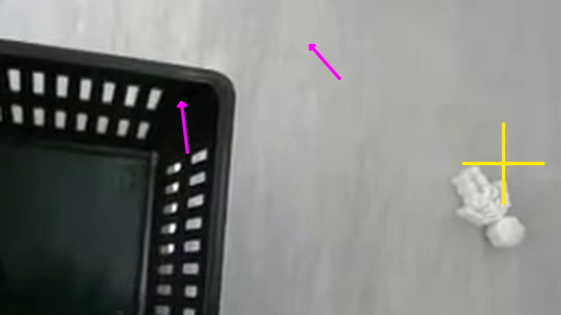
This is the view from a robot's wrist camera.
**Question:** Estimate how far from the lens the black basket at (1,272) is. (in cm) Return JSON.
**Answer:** {"result_cm": 22.4}

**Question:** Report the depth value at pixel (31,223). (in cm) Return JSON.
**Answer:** {"result_cm": 23.0}

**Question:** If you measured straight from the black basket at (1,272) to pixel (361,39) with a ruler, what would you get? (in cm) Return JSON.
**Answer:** {"result_cm": 16.1}

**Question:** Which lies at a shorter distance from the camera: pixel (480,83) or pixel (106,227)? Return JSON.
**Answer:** {"result": "pixel (106,227)"}

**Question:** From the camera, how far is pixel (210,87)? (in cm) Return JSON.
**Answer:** {"result_cm": 20.4}

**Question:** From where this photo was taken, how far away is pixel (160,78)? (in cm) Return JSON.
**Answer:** {"result_cm": 20.1}

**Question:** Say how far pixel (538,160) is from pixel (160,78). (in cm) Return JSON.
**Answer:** {"result_cm": 17.2}

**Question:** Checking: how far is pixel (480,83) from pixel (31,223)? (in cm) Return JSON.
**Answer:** {"result_cm": 18.4}

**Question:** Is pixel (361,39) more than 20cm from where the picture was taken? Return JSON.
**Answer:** {"result": true}

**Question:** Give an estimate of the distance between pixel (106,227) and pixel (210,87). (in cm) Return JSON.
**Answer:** {"result_cm": 6.8}

